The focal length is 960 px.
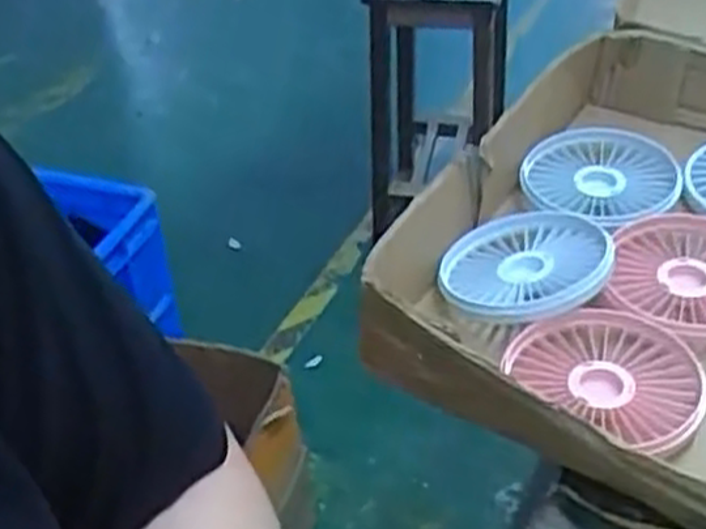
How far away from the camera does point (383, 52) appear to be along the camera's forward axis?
1.334 metres

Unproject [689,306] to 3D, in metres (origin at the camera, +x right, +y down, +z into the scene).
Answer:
(0.166, 0.021, 0.472)

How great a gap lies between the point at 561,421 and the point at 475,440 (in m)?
0.891

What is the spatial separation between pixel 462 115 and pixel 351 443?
21.27 inches

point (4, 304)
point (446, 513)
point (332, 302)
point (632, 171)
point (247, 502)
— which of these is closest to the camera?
point (4, 304)

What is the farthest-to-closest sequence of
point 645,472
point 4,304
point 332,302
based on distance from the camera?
1. point 332,302
2. point 645,472
3. point 4,304

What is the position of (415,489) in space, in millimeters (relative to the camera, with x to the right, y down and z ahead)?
(81, 292, 1249)

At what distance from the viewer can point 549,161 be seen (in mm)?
551

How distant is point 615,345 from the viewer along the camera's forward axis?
0.451 m

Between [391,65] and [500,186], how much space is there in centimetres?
82.2

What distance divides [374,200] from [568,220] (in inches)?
40.43

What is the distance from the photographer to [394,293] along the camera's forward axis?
1.372ft

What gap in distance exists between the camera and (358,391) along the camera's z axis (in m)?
1.350

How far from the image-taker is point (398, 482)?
1244 millimetres

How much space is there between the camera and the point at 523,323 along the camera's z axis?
1.487 feet

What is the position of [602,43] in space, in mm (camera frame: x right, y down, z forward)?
(147, -130, 562)

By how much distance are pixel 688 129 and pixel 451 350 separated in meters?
0.292

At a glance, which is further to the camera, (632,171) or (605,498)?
(632,171)

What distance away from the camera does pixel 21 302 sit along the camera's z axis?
0.252 meters

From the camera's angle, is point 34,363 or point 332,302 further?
point 332,302

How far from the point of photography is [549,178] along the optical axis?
1.806 feet

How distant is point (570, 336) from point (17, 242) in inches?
11.00
